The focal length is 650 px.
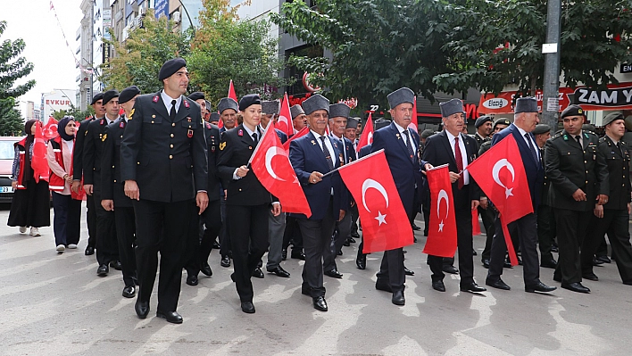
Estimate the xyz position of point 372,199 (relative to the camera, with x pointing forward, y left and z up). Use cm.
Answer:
(624, -54, -21)

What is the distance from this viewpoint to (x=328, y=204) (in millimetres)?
6387

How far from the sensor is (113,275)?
7.66 m

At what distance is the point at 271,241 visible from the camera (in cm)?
790

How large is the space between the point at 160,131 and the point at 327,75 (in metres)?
11.5

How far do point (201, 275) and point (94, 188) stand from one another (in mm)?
1660

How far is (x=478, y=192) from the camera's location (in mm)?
7070

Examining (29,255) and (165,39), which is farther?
(165,39)

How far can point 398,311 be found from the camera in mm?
6074

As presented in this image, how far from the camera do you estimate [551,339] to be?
5.33m

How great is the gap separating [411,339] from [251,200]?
6.32 ft

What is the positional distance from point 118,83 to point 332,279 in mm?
36679

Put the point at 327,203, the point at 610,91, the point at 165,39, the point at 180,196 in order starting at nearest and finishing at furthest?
the point at 180,196, the point at 327,203, the point at 610,91, the point at 165,39

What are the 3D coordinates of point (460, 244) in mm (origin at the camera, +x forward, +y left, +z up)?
(7043, -1559, -715)

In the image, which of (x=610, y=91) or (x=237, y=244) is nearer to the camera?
(x=237, y=244)

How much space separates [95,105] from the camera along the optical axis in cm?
811

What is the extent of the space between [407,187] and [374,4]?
8.75 m

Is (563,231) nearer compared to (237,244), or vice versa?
(237,244)

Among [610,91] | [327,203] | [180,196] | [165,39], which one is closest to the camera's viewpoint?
[180,196]

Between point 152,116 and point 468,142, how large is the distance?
3600mm

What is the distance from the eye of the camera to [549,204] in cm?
764

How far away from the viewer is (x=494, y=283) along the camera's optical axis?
7.33 metres

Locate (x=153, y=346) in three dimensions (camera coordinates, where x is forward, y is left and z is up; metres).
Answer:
(4.78, 1.19, -1.24)
